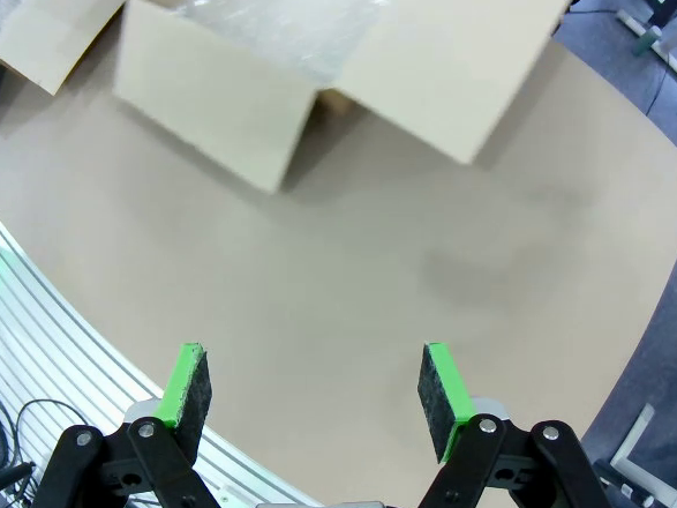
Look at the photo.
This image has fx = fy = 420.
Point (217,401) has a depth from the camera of 405 mm.
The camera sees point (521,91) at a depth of 416 mm.
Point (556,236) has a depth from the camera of 403 mm.
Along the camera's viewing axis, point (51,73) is 392 mm out.
